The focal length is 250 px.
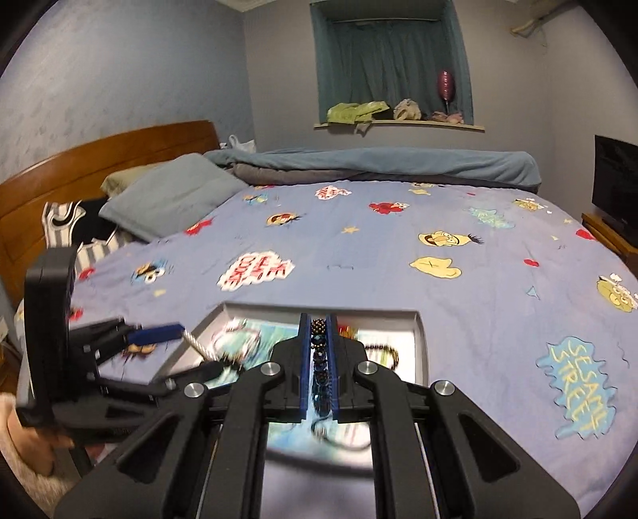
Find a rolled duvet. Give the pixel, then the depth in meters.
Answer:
(379, 164), 1.082 meters

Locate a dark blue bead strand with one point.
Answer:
[319, 359]

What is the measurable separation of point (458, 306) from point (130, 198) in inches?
44.18

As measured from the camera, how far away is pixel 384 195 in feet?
2.917

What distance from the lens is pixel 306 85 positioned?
1.913m

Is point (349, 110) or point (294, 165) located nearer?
point (294, 165)

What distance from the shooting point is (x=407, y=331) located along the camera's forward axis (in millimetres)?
291

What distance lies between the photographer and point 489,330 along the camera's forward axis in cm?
25.9

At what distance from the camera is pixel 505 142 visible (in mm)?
1555

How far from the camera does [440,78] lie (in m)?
1.805

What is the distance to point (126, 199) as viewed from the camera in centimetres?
76.3

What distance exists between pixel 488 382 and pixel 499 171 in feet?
3.512

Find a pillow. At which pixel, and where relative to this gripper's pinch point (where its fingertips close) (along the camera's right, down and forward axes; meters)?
[172, 195], offset (-0.612, -0.317, 0.759)

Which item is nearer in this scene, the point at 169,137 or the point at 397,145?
the point at 169,137

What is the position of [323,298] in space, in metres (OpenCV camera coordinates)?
(0.012, 0.059, 0.392)

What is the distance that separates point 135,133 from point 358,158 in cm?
129.9

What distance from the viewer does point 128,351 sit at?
0.958 ft

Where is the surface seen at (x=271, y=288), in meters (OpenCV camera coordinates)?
(-0.080, 0.048, 0.441)

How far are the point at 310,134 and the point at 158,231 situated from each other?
1.886 m

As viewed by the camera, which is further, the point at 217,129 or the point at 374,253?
the point at 217,129
